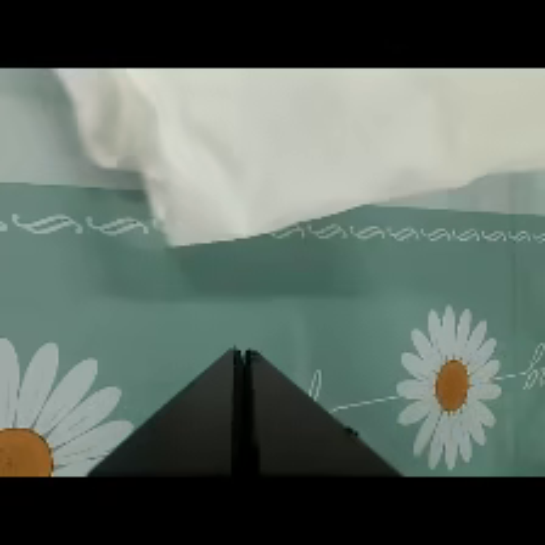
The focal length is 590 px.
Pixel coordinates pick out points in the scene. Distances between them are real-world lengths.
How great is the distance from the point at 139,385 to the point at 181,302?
4.8 centimetres

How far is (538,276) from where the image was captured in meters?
0.492

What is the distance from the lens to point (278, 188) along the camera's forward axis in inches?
13.67

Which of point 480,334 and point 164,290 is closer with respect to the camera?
point 164,290

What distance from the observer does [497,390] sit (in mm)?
460

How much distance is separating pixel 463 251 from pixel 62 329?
300 millimetres

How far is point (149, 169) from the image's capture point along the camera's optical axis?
0.303 m

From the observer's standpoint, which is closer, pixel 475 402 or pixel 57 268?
pixel 57 268

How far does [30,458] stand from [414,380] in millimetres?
257

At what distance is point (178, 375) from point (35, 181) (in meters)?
0.121

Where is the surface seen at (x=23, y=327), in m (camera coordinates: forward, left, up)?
(0.268, 0.106, -0.021)

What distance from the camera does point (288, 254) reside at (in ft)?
1.153

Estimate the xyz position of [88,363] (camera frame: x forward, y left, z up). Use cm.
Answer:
(28.4, 8.0, -4.0)

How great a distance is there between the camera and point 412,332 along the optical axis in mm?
408

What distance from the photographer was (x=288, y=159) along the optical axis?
0.352m

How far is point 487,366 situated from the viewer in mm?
453

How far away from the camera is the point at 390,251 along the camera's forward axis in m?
0.398

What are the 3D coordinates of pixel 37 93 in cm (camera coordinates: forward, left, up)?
(27.1, 10.0, 8.8)

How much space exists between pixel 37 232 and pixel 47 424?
90 mm

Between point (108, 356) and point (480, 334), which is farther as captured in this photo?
point (480, 334)

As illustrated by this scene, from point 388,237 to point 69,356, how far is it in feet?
0.736
